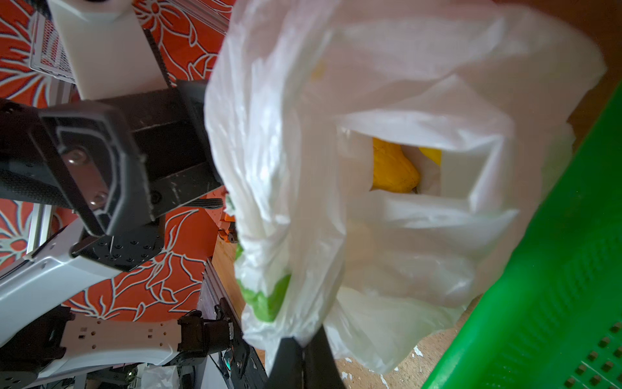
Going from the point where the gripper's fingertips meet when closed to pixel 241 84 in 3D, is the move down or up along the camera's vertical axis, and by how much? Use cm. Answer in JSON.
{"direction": "up", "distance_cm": 7.3}

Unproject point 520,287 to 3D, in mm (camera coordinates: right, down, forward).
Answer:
(111, 47, 111)

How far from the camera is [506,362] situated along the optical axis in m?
0.133

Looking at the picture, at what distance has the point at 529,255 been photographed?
0.356 feet

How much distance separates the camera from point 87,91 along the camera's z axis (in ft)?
0.371

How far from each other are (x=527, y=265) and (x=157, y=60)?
8.97 inches

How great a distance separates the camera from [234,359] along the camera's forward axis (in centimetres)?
51.5

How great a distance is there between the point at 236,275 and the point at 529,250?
140mm

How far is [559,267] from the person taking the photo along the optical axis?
0.106m

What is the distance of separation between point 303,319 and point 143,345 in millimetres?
499

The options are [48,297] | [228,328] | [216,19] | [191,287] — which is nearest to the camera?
[48,297]

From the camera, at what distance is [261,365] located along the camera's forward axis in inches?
17.27

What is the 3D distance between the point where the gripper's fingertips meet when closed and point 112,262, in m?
0.274

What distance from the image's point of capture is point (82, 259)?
243 mm

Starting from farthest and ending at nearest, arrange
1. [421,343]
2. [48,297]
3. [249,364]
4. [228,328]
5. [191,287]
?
[191,287], [228,328], [249,364], [48,297], [421,343]

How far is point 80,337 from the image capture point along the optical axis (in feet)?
1.118

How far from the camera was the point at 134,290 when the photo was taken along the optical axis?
69.0 cm

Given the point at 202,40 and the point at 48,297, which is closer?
the point at 48,297

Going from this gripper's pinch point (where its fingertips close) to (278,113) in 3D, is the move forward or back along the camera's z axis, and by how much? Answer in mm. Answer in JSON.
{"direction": "back", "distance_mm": 50}

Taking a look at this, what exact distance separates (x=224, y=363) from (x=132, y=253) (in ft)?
1.469

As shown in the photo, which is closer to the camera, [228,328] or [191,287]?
[228,328]

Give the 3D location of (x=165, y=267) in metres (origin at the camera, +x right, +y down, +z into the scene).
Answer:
(-0.466, 0.245, 0.731)

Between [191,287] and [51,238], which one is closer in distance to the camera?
[51,238]

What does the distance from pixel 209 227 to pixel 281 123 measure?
32.38 inches

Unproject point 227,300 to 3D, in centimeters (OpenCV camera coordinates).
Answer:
(-21.4, 28.8, 60.8)

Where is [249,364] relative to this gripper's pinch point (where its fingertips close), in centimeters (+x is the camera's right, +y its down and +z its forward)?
(-11.8, 30.1, 37.5)

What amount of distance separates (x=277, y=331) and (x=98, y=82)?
145 mm
